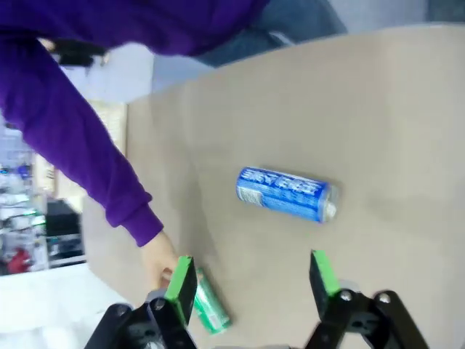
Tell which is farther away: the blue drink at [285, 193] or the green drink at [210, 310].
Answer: The green drink is farther.
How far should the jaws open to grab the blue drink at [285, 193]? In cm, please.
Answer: I'd say 4.7 centimetres.
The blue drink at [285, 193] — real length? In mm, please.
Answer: About 137 millimetres, I think.
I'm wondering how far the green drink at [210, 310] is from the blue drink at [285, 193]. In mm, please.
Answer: Around 254 millimetres, point to point.
